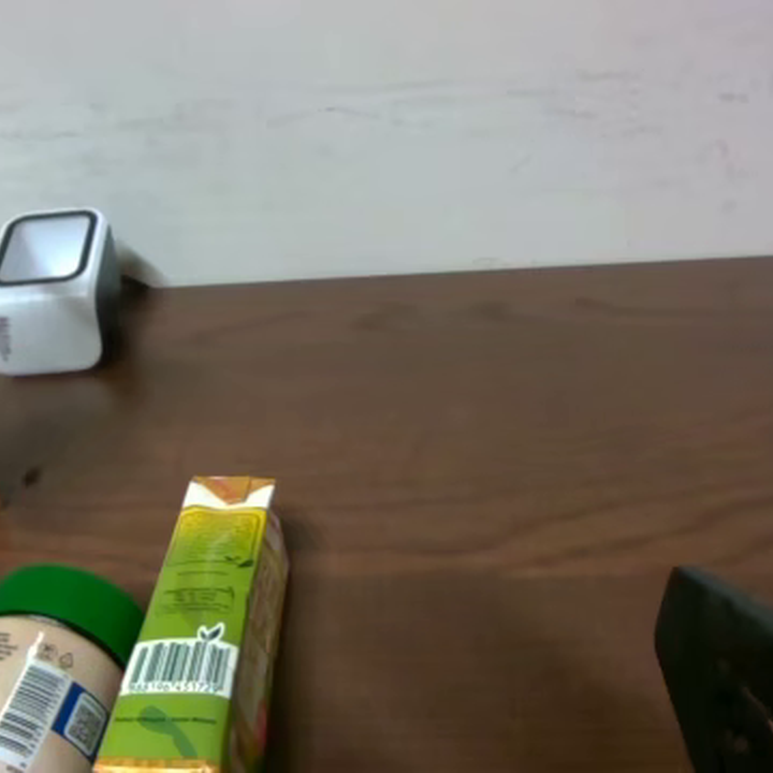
How much approach distance remains between the fingertips and the carton seen at (187, 718)? Roughly is fine.
Approx. 7 centimetres
With depth held fixed, what translation aligns the gripper with the carton seen at (187, 718)? Roughly is fine.
3 centimetres to the left; 10 centimetres down
How far would the fingers have to move in a straight line to touch the jar seen at (50, 636)? Roughly is fine.
Approx. 16 centimetres
